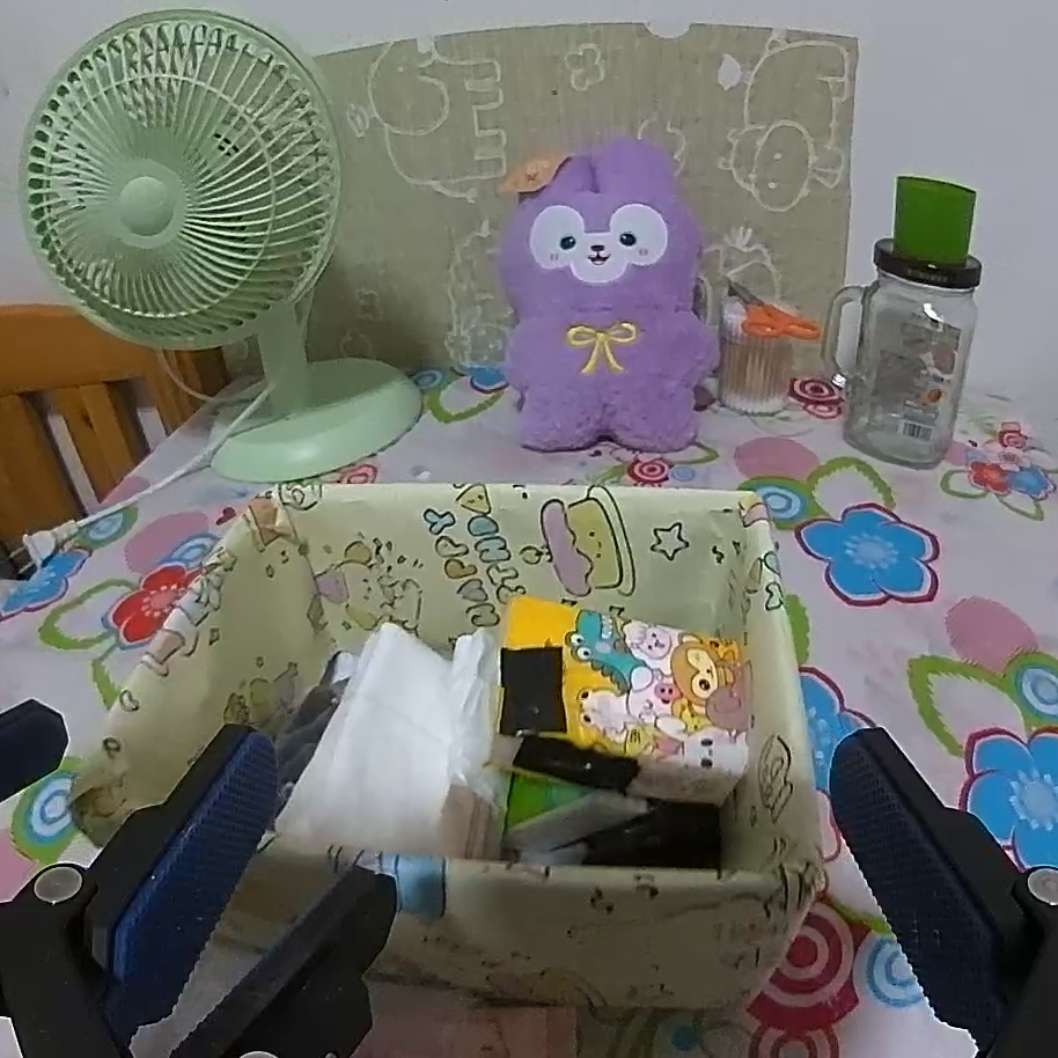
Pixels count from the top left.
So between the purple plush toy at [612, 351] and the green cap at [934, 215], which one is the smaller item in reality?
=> the green cap
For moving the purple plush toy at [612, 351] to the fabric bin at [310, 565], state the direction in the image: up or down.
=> down
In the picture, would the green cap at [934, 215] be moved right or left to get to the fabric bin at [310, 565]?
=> left
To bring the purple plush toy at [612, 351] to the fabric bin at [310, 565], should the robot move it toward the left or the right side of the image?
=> left
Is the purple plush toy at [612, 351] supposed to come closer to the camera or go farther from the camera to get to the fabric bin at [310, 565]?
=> closer
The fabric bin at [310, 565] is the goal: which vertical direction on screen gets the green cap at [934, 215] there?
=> down
